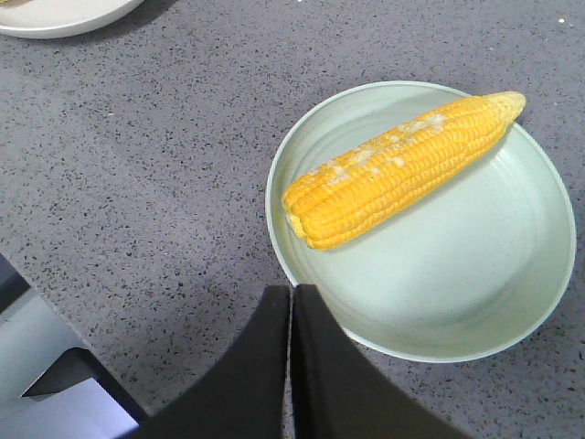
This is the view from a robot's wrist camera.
Q: What's the range from the camera to the cob near (402, 165)? (in millimetres) Roughly is fine.
A: 271 millimeters
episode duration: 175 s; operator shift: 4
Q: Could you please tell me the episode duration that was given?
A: 175 s
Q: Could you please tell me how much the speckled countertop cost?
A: The photo can't show what the countertop cost, so I can't tell.
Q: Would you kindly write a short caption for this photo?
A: Corn cob on a plate
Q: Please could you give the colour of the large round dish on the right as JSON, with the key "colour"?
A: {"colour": "pale green"}
Q: Tell me if the cob near (402, 165) is wider than 100 millimeters.
A: no
